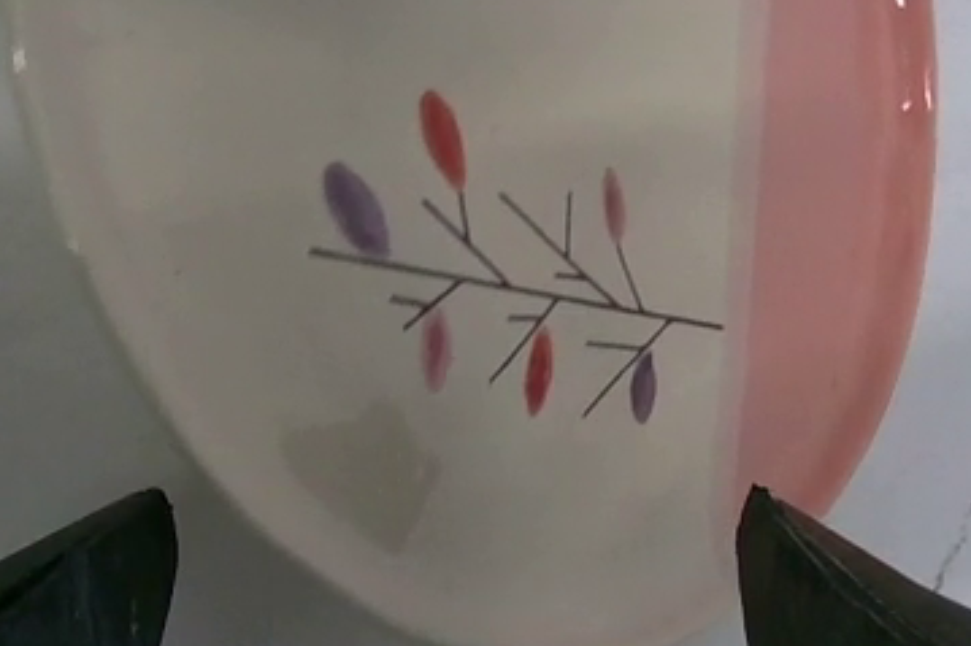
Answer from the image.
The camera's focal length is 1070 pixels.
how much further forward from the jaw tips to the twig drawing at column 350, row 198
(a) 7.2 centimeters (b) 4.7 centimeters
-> a
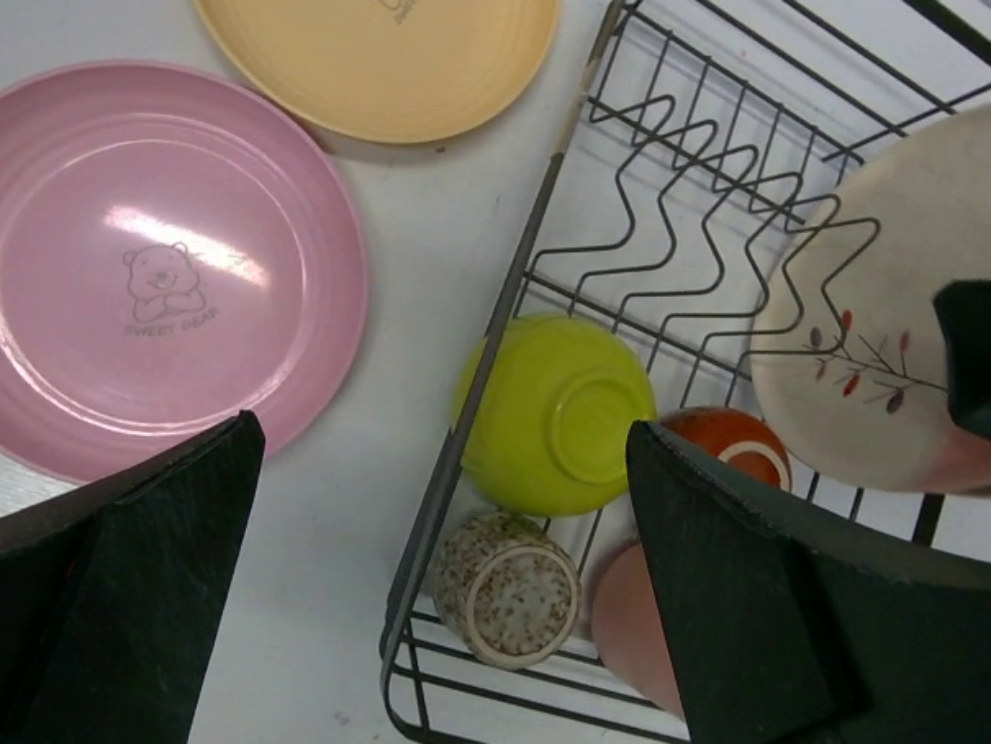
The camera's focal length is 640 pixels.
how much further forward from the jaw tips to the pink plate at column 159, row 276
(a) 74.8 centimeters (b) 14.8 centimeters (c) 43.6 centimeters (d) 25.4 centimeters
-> b
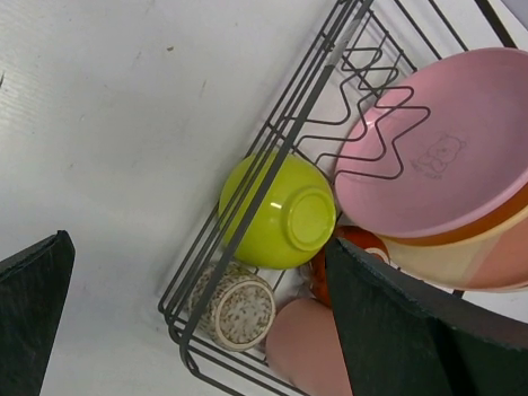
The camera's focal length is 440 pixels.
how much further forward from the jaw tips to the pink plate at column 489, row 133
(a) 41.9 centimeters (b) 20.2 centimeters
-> b
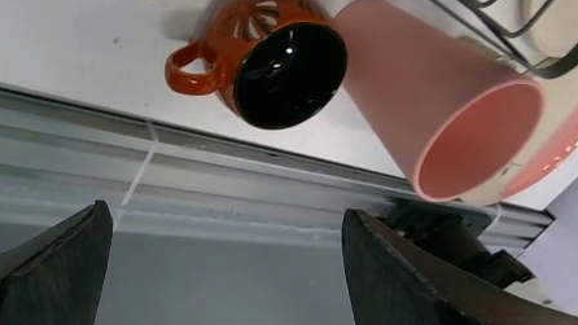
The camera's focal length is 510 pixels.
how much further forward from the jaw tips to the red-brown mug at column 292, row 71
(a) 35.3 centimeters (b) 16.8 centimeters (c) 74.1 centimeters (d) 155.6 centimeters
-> b
